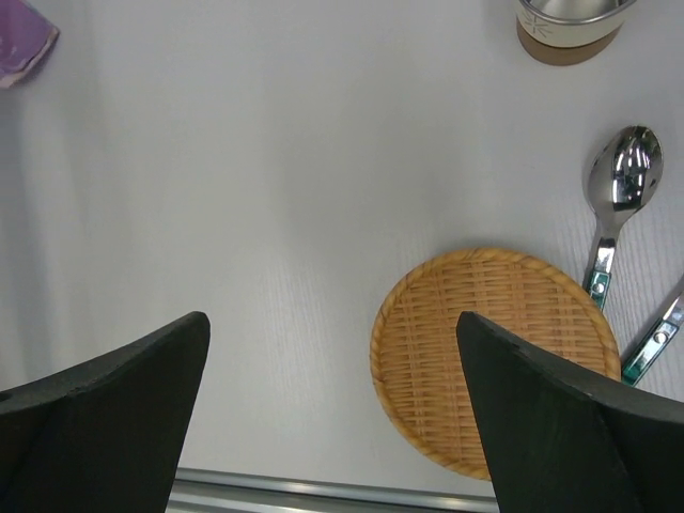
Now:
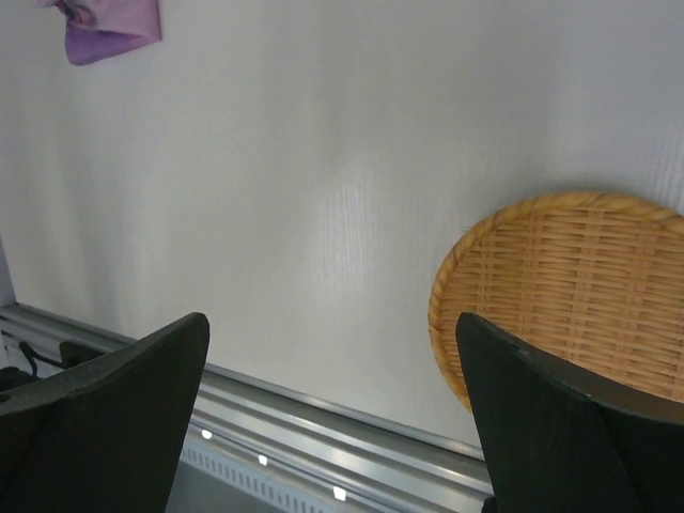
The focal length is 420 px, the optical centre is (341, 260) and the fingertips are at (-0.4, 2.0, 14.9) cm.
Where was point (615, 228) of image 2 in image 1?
[492, 272]
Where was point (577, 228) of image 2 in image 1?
[468, 277]
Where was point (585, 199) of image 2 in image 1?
[466, 254]
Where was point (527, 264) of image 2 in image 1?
[439, 312]
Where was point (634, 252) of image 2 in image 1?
[511, 289]
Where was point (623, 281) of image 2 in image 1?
[510, 313]
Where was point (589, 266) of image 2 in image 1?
[484, 306]
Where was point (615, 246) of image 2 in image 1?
[497, 286]
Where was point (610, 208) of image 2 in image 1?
[485, 258]
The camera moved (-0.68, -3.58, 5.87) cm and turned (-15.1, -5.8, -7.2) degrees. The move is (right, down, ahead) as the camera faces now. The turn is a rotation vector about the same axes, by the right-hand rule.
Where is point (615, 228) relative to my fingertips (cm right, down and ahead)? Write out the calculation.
Match in image 1: (492, 272)
Lens distortion: small
Corrected for the turn = (492, 272) rotated by (15.1, 5.8, 7.2) degrees = (550, 181)
Parallax in x = 550 - 615 = -65 px
Pixels from centre = 550 - 341 = 209 px
Depth = (focal length * move right - pixels from centre * move ahead) / parallax = (420 * (-0.68) - 209 * 5.87) / (-65) = (-285.6 - 1226.83) / (-65) = -1512.43 / (-65) = 23.3 cm
Right of the camera = (x - centre x) * depth / focal length = (615 - 341) * 23.3 / 420 = 15.2 cm
Down from the camera = (y - centre y) * depth / focal length = (228 - 260) * 23.3 / 420 = -1.8 cm
From the fingertips = (right, down, depth) - fingertips = (15.2, -1.8, 23.3) - (-0.4, 2.0, 14.9) = (15.6, -3.8, 8.4) cm
Would the fingertips close on that exact spot? no
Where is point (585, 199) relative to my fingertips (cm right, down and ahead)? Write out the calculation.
Match in image 1: (466, 254)
Lens distortion: small
Corrected for the turn = (466, 254) rotated by (15.1, 5.8, 7.2) degrees = (526, 158)
Parallax in x = 526 - 585 = -59 px
Pixels from centre = 526 - 341 = 185 px
Depth = (focal length * move right - pixels from centre * move ahead) / parallax = (420 * (-0.68) - 185 * 5.87) / (-59) = (-285.6 - 1085.95) / (-59) = -1371.55 / (-59) = 23.2 cm
Right of the camera = (x - centre x) * depth / focal length = (585 - 341) * 23.2 / 420 = 13.5 cm
Down from the camera = (y - centre y) * depth / focal length = (199 - 260) * 23.2 / 420 = -3.4 cm
From the fingertips = (right, down, depth) - fingertips = (13.5, -3.4, 23.2) - (-0.4, 2.0, 14.9) = (13.9, -5.4, 8.3) cm
Would the fingertips close on that exact spot? no
